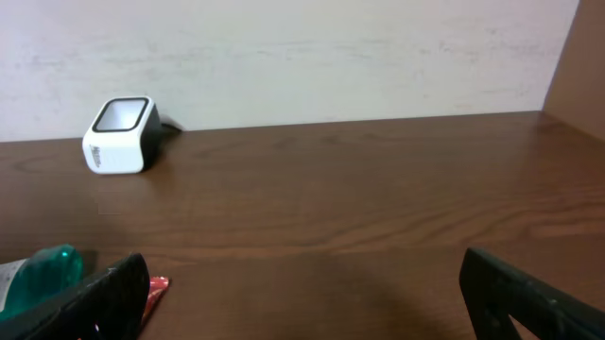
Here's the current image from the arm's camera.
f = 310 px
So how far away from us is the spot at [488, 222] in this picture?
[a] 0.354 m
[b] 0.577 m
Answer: a
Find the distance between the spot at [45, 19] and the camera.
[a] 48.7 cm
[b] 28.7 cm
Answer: a
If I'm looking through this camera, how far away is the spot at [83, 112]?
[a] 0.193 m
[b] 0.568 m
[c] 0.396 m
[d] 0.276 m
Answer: b
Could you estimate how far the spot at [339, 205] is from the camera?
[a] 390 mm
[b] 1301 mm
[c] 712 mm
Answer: a
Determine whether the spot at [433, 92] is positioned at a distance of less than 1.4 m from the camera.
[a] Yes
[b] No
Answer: a
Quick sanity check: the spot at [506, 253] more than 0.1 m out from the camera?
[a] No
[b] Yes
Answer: b
